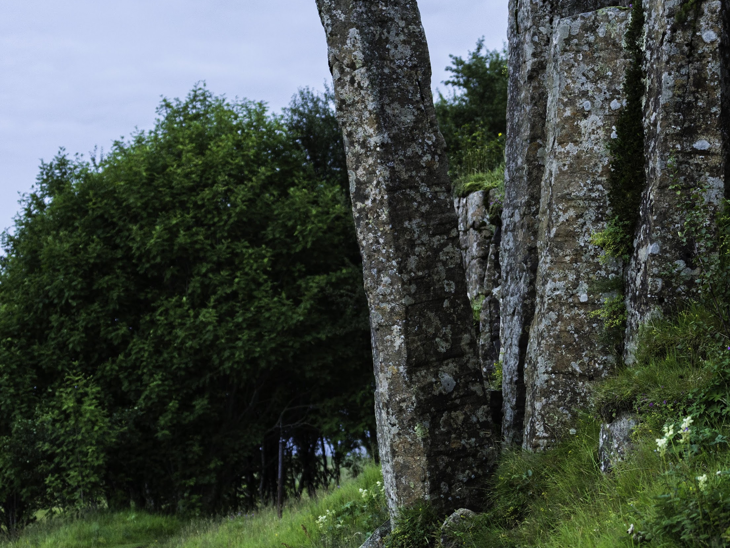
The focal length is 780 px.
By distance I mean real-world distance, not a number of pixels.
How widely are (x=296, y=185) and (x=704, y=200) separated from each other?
17507 millimetres

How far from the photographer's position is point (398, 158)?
845 cm

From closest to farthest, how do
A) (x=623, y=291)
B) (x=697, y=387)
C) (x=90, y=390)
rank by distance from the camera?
(x=697, y=387), (x=623, y=291), (x=90, y=390)

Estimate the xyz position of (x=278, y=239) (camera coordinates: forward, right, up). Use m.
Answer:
(21.99, -2.38, 0.97)

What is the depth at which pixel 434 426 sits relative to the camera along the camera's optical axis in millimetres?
8158

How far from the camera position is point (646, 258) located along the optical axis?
7171 mm

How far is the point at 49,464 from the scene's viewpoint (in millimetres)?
19195

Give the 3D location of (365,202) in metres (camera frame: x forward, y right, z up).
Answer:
(8.53, 0.01, 0.78)

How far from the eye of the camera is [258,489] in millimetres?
23694

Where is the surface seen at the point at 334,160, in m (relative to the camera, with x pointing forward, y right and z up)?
(27.10, -1.02, 3.94)

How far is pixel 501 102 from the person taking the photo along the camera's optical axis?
24.4 meters

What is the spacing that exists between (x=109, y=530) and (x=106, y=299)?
6511 millimetres

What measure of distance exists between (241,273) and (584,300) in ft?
46.1

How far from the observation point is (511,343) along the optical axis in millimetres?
9371

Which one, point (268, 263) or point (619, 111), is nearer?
point (619, 111)

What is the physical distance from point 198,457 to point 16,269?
6836 mm

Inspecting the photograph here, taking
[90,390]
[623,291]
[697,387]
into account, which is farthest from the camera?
[90,390]

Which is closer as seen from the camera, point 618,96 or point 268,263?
point 618,96

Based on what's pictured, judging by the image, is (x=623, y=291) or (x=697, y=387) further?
(x=623, y=291)

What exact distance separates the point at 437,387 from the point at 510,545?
2.22 metres

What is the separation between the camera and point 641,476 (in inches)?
209

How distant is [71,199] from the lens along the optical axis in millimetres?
22065

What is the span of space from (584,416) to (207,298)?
15092 mm
